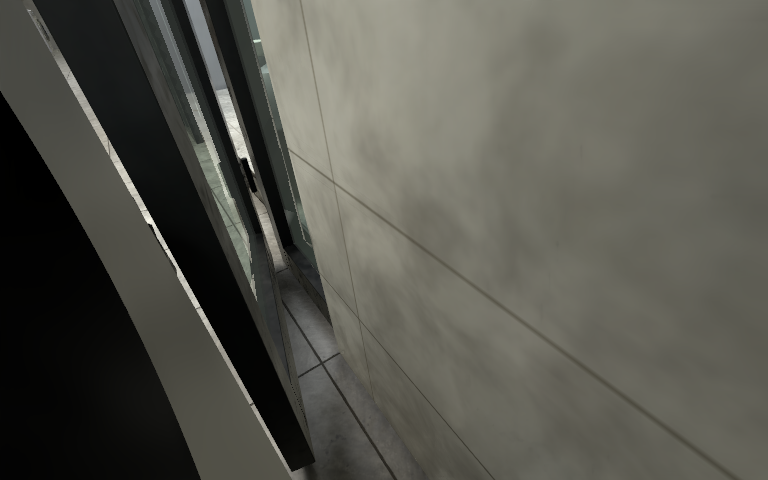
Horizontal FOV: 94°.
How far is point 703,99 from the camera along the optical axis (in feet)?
0.451

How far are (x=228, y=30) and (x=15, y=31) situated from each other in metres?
0.988

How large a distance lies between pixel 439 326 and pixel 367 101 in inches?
9.71

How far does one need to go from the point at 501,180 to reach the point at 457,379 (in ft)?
0.870

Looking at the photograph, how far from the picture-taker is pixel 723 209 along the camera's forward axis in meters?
0.146

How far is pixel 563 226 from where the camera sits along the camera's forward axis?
213 mm

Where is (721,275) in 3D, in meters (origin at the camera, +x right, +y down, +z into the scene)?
(0.145, 0.015, 0.155)

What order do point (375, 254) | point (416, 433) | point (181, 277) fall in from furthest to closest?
point (181, 277) → point (416, 433) → point (375, 254)

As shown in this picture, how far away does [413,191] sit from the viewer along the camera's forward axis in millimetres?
335

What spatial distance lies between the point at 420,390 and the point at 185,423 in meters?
0.563

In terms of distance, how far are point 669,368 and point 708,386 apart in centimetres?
1.7

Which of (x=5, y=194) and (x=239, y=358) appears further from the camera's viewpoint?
(x=239, y=358)

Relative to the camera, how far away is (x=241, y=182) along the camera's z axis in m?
1.007

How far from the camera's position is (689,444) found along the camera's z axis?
0.199 metres

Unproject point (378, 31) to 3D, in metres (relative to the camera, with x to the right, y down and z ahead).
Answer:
(-0.004, -0.165, 0.286)

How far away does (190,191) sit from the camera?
0.349 metres

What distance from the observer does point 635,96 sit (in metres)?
0.156

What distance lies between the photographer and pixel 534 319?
265mm

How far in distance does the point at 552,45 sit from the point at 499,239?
5.05 inches

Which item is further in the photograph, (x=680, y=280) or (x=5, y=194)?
(x=680, y=280)

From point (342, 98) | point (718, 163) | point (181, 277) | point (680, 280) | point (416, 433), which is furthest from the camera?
point (181, 277)

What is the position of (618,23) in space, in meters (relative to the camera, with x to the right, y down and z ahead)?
(0.098, -0.091, 0.151)

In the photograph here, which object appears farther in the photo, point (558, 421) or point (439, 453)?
point (439, 453)
